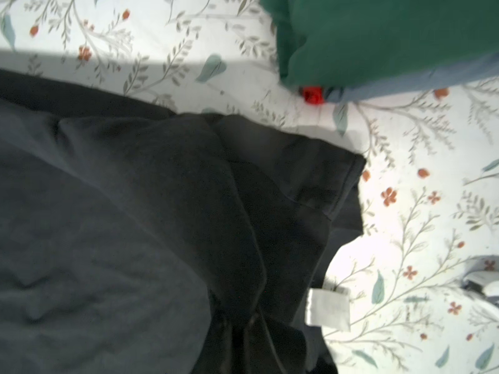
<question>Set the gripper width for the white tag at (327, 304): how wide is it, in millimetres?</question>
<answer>Around 46 mm, I'd say.</answer>
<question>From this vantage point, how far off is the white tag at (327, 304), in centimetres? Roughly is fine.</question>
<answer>It's roughly 22 cm from the lens.</answer>
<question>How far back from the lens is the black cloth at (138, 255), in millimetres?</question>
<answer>It's roughly 196 mm from the lens.</answer>
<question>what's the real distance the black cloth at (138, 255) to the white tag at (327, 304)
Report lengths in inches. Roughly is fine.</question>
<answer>Best guess: 8 in.</answer>
